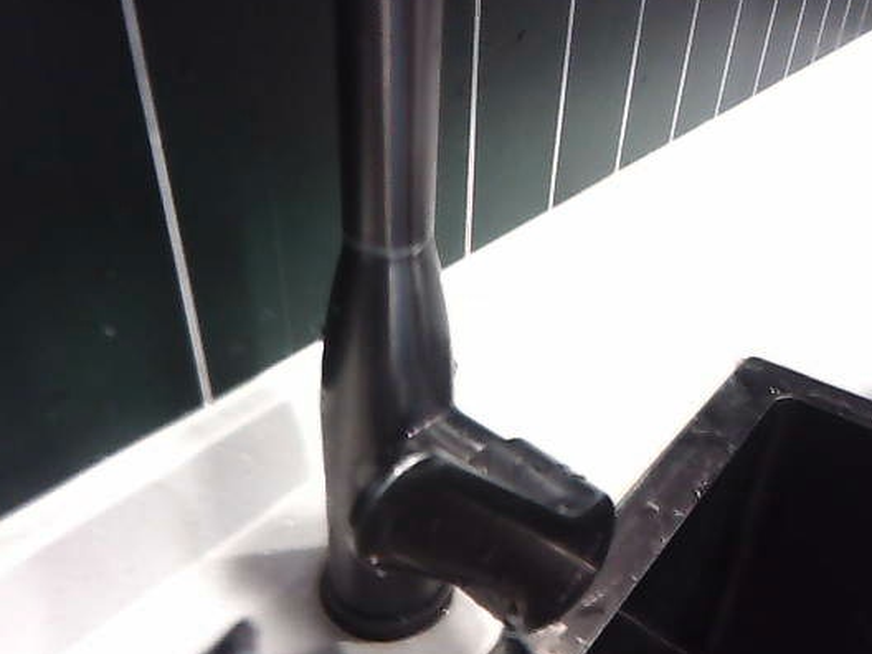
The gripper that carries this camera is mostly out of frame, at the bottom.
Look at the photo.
Operator: sideways move needed to align with the lever at (x=486, y=521)?
Robot: Maybe 0.6 inches right.
Operator: How far away along the pointing direction is the lever at (x=486, y=521) from the gripper fingertips?
Robot: Roughly 1.8 inches.
